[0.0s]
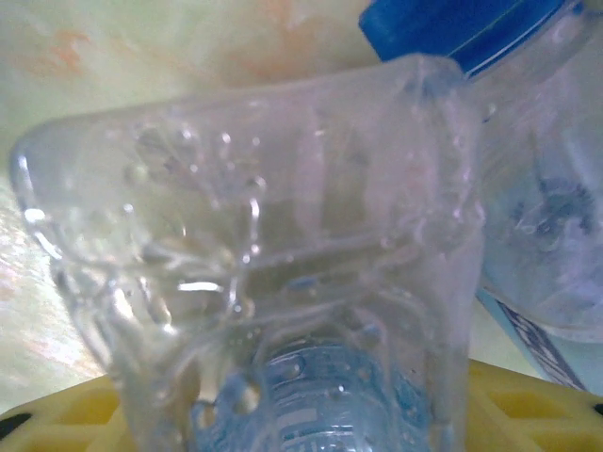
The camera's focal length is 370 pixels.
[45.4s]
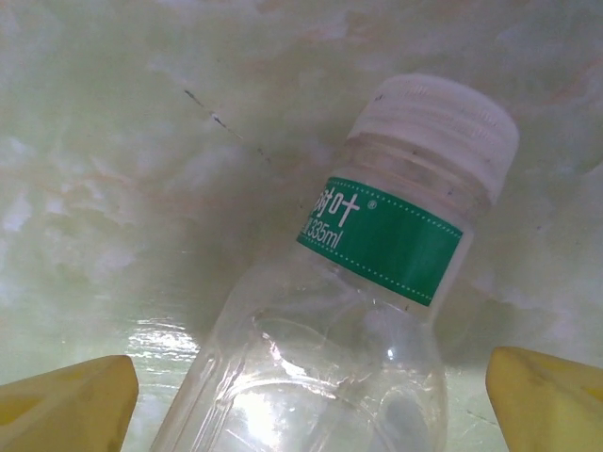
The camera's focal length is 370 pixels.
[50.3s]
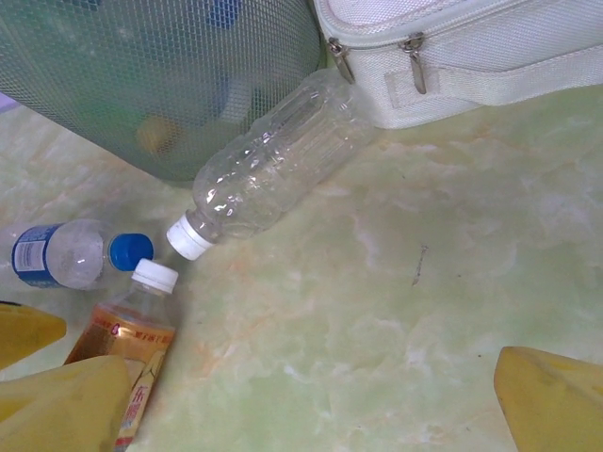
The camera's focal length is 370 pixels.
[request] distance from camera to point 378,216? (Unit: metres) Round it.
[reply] 0.25 m
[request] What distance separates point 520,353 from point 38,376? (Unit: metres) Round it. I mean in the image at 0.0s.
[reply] 0.15 m
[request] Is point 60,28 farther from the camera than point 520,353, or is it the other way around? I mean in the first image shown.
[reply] point 520,353
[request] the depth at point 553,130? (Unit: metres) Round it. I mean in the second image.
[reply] 0.12 m
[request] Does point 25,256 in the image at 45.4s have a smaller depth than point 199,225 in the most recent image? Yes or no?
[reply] yes
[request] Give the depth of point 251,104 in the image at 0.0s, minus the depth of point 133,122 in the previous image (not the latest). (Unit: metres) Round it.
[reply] -0.04 m
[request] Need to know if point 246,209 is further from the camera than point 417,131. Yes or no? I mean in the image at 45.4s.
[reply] yes
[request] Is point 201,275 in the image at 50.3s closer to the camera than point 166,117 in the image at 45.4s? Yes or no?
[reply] no
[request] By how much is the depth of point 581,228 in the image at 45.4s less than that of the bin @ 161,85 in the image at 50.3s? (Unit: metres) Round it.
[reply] 0.10 m
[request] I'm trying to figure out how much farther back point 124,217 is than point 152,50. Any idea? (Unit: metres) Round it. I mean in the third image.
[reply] 0.16 m
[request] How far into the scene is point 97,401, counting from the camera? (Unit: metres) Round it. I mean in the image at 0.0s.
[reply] 0.07 m
